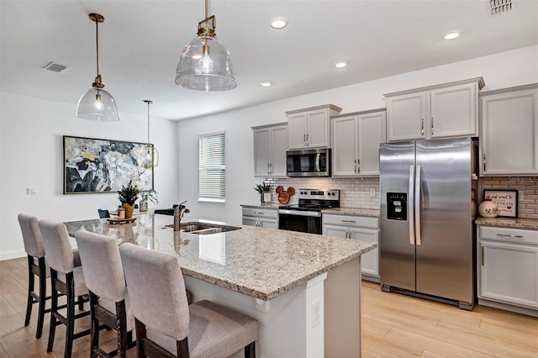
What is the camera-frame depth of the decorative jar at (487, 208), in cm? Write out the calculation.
Edges: (488, 198), (488, 217)
Actual size across the view ≈ 21.5 cm
Size in pixels = 217 - 198 = 19 px
Focal length ≈ 310 px
Depth = focal length * actual size / size in pixels = 310 * 21.5 / 19 = 350.8 cm
